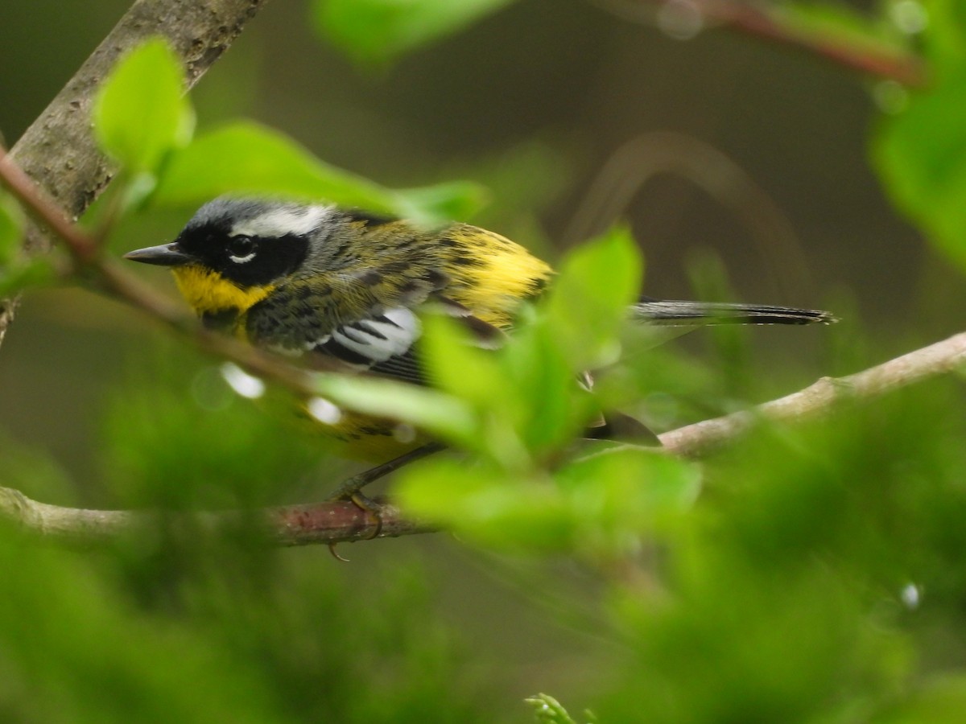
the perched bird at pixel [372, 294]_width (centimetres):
4.1
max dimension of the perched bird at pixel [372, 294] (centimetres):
12.0
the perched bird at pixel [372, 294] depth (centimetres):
30.3
